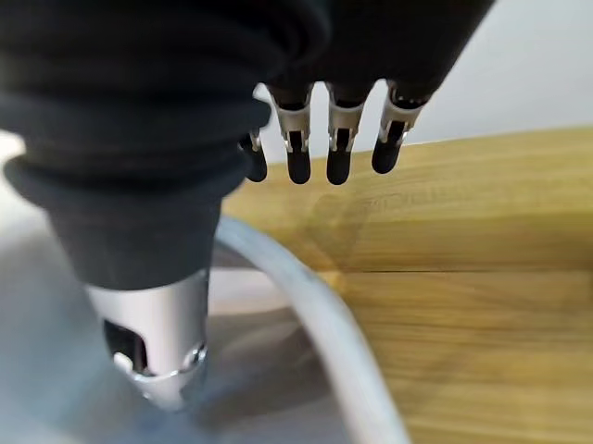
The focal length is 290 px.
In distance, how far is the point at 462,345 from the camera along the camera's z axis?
4.22 inches

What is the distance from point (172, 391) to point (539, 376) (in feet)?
0.362

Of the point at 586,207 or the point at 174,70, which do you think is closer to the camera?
the point at 174,70

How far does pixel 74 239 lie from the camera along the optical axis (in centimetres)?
5.7

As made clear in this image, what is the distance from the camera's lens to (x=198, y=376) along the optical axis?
0.236 feet

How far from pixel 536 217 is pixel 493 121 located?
0.067 metres

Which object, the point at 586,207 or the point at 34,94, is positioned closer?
the point at 34,94

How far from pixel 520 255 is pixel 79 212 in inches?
5.98

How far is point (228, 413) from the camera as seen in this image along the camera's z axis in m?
0.083

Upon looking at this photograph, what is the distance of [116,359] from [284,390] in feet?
0.154

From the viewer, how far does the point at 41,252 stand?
109mm

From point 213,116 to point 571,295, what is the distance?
0.465 ft

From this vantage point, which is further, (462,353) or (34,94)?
(462,353)

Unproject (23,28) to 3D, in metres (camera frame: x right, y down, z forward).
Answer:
(-0.032, -0.025, 0.035)

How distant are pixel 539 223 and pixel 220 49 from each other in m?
0.134

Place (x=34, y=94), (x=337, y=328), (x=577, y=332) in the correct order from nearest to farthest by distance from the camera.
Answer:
(x=34, y=94) → (x=337, y=328) → (x=577, y=332)

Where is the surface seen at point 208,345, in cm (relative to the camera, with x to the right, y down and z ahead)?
(-2.6, 3.8, 10.2)

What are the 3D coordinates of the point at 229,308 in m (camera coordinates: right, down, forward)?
(-0.020, 0.027, 0.108)

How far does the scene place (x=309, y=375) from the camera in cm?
8.7

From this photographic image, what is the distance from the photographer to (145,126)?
0.043m

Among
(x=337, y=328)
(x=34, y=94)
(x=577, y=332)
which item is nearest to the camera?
(x=34, y=94)

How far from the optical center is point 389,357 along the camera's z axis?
0.367 ft

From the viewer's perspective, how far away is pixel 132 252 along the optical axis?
57mm
